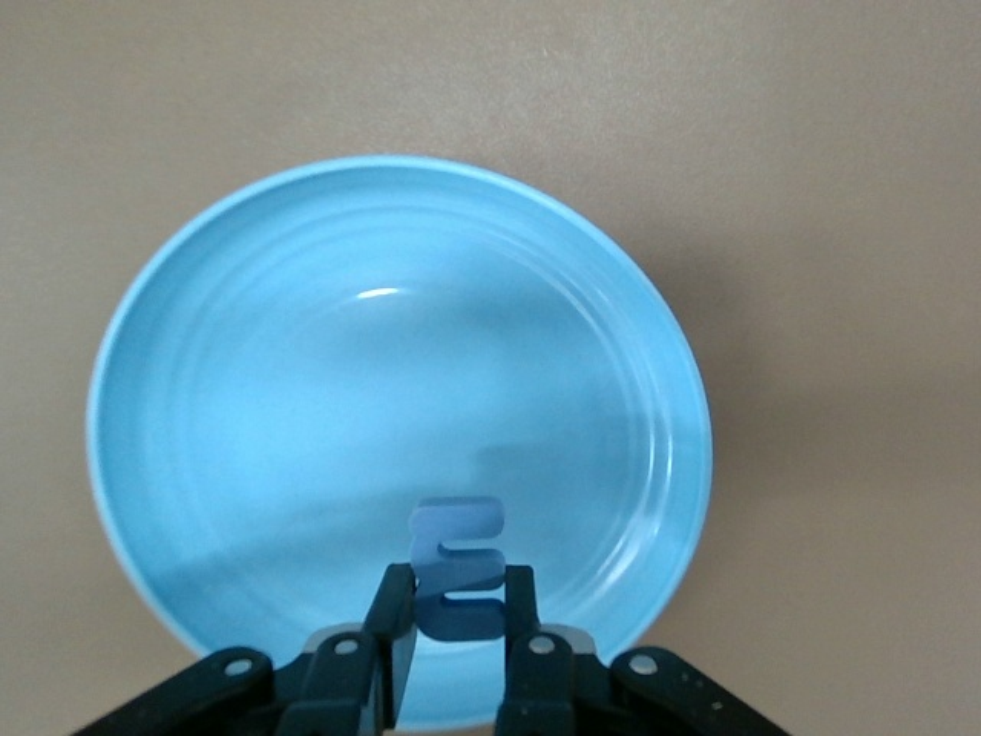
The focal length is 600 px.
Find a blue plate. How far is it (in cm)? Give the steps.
Location: (292, 353)
Edges: (86, 413), (707, 404)
Apparent size = sqrt((707 - 86)^2 + (413 - 404)^2) = 621 px
True size: about 19.0 cm
Depth = focal length * true size / apparent size = 600 * 19.0 / 621 = 18.4 cm
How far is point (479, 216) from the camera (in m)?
0.176
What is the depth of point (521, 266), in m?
0.183
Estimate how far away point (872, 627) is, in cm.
23.2
